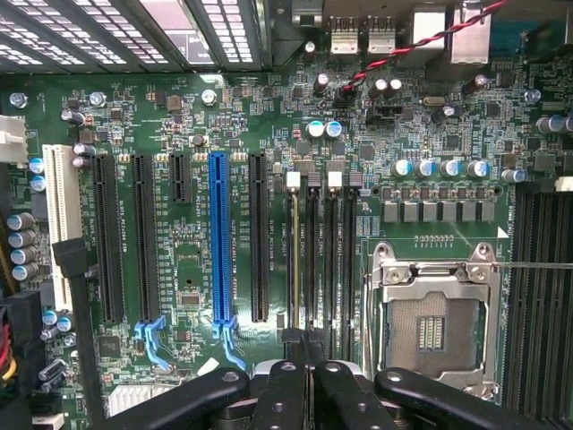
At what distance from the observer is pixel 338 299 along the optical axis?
19.6 cm

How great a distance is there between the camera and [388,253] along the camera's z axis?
19.4cm

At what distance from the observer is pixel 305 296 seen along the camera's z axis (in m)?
0.196

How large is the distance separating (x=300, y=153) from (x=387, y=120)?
0.159 feet

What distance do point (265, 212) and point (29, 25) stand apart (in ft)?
0.407

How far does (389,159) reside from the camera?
0.190 metres

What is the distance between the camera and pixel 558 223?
0.626 ft

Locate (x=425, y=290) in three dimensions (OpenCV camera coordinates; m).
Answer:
(0.077, 0.039, 0.192)

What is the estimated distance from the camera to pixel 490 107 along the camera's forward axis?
0.187m

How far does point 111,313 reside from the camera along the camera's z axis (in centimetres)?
19.1

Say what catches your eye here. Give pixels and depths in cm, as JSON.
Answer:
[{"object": "empty processor socket", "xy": [434, 313], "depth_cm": 19.6}, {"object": "ram", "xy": [295, 261], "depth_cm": 19.4}]

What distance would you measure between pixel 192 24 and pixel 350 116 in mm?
92

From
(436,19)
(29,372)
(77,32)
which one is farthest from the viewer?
(29,372)

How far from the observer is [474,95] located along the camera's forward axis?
0.614 ft

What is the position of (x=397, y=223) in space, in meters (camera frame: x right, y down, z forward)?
(0.062, 0.002, 0.194)

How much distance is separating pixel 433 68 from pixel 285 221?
0.108 meters

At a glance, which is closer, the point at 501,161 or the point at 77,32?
the point at 77,32

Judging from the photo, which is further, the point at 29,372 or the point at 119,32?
the point at 29,372
